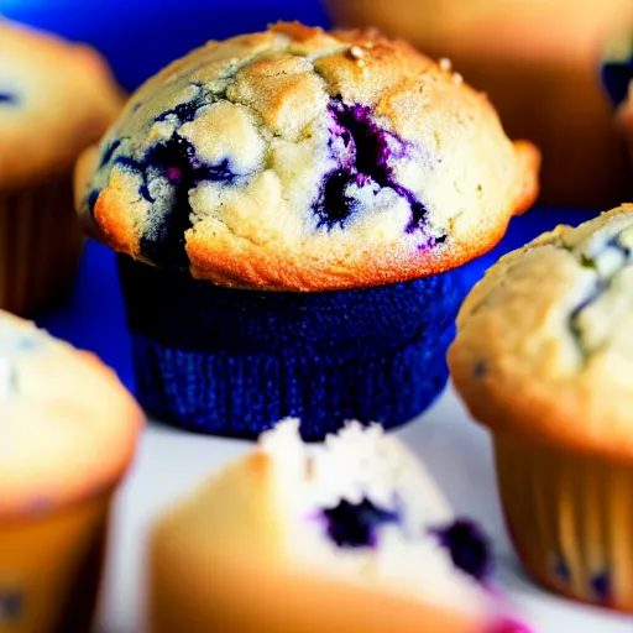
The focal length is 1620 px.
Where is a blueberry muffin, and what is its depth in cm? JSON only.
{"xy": [299, 228], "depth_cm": 26.6}
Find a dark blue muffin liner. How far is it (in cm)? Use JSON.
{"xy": [286, 351], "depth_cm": 28.2}
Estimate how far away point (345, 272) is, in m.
0.266
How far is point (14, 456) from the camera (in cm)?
21.2
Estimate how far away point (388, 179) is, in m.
0.271
